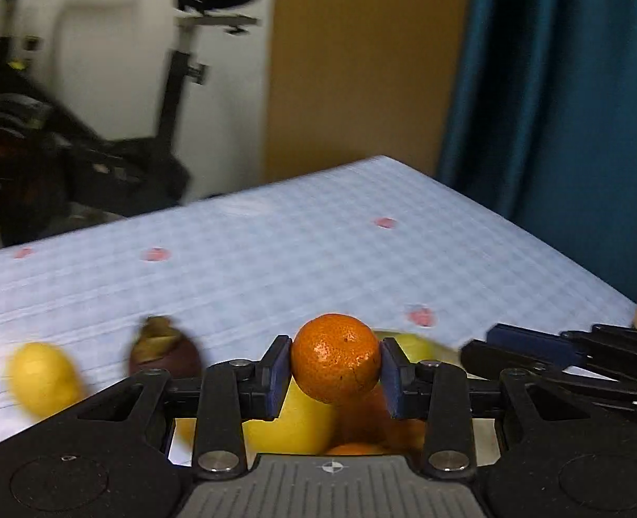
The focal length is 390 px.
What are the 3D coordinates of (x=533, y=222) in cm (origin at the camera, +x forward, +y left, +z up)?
(48.8, -30.0, 5.0)

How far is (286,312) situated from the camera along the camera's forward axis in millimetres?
309

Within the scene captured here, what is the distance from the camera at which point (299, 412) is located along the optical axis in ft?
0.599

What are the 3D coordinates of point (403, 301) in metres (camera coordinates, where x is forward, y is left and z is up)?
(0.328, -0.072, -0.036)

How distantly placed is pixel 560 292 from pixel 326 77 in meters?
0.418

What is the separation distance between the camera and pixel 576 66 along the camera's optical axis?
0.353 m

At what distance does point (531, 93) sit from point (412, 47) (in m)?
0.182

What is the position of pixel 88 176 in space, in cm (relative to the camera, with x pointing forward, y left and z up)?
(88.6, 60.7, 21.2)

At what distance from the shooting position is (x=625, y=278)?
1.219 feet

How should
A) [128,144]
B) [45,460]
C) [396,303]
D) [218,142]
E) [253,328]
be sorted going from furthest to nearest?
1. [218,142]
2. [128,144]
3. [396,303]
4. [253,328]
5. [45,460]

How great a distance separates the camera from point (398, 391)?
10.1 cm

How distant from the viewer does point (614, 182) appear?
35.8 cm

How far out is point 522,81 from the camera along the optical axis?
0.465m

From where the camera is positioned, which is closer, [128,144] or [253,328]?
[253,328]

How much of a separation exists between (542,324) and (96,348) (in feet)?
1.230

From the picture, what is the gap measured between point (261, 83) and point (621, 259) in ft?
3.251

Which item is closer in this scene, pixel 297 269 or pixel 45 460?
pixel 45 460

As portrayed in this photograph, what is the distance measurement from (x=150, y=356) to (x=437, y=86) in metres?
0.532

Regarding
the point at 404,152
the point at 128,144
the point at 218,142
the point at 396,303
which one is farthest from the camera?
the point at 218,142

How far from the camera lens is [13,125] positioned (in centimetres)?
74.8

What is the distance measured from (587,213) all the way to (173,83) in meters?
0.829

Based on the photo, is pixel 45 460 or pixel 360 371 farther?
pixel 360 371

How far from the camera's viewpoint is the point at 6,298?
0.282 m
